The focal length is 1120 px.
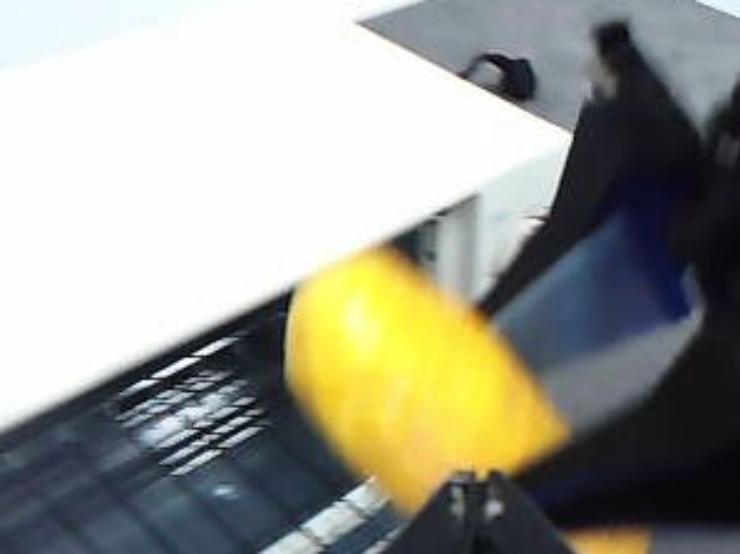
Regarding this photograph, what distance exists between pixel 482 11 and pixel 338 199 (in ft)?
2.226

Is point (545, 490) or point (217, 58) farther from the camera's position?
point (217, 58)

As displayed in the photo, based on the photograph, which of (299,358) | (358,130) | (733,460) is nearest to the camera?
(733,460)

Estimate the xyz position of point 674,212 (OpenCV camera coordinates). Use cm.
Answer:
(7.6, -1.6, 27.6)

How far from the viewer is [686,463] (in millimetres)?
228

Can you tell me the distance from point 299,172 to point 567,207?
0.587 ft

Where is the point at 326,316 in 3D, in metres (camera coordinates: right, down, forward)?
(-0.010, 0.010, 0.272)

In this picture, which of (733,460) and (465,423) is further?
(465,423)

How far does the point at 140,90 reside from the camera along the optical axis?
0.502 m

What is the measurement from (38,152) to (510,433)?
0.274 metres

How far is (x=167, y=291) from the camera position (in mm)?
390

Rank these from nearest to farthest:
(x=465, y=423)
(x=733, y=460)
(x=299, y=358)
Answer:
(x=733, y=460) → (x=465, y=423) → (x=299, y=358)

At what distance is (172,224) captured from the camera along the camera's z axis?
16.59 inches

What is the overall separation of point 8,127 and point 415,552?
1.342 ft

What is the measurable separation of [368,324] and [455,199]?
19.0 centimetres

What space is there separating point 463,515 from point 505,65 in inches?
32.38

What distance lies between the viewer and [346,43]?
539 mm

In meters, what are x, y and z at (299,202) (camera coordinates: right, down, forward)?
(-0.027, -0.028, 0.433)

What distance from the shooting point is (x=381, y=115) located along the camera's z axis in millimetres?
485

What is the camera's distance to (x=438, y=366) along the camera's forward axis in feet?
0.860

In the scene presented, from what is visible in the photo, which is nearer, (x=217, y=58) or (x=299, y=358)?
(x=299, y=358)

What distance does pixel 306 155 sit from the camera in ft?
1.507

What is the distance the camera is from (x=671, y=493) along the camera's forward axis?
23.3cm
